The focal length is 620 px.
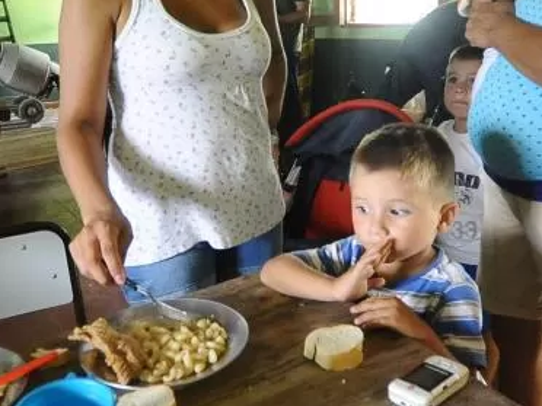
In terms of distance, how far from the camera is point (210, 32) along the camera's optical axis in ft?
4.74

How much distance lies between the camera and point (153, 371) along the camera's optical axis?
104 cm

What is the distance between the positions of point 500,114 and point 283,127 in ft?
13.5

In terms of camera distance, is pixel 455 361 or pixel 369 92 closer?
pixel 455 361

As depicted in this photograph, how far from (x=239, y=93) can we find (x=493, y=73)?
2.44 feet

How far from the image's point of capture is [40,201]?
5.55m

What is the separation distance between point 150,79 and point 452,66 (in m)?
1.91

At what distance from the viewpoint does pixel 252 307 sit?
1.32 m

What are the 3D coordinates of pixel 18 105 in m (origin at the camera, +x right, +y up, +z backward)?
(-2.37, 0.92, -5.62)

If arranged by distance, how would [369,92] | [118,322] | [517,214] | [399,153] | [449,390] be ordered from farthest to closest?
1. [369,92]
2. [517,214]
3. [399,153]
4. [118,322]
5. [449,390]

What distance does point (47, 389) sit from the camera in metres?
0.86

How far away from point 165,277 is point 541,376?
140 centimetres

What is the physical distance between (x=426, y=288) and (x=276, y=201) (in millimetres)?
462

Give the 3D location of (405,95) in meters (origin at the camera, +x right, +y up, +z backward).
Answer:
(0.86, 0.70, -4.01)

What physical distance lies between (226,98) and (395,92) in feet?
9.23

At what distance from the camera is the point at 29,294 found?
1686 mm

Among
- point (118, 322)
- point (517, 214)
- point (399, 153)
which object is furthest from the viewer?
point (517, 214)

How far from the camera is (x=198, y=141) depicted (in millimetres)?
1446

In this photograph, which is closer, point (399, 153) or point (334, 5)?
point (399, 153)

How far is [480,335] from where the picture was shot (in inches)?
54.6

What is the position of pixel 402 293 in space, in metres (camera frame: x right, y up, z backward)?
(0.30, -0.20, -1.43)

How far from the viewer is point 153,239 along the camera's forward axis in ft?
4.83
